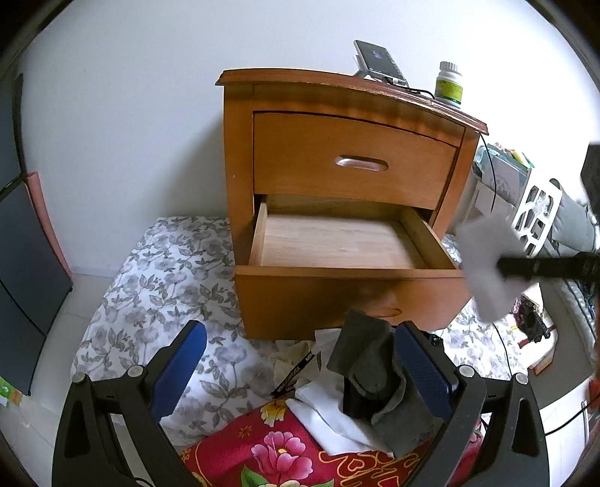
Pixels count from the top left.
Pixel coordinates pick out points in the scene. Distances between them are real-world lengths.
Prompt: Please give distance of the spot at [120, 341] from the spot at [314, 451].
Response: 49.8 centimeters

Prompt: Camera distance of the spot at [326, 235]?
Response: Roughly 49.1 centimeters.

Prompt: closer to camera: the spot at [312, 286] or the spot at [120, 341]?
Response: The spot at [312, 286], by the look of it.

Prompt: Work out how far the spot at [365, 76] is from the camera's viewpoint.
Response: Around 28.9 centimeters.

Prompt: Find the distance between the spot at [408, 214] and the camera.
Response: About 51.8 centimeters from the camera.

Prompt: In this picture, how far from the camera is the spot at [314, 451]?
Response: Approximately 19.2 centimeters.

